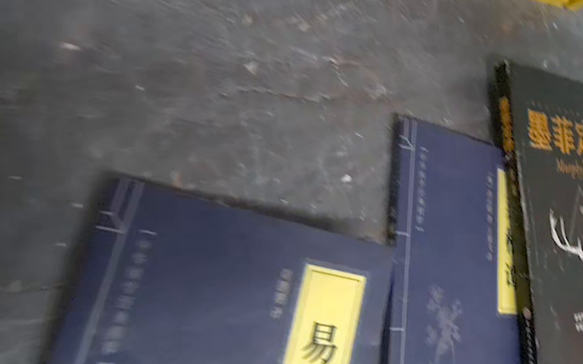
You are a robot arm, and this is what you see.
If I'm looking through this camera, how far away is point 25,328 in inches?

8.4 inches

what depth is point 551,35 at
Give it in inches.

15.7 inches

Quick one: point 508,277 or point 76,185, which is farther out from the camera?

point 508,277

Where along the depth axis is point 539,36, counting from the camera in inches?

15.3 inches

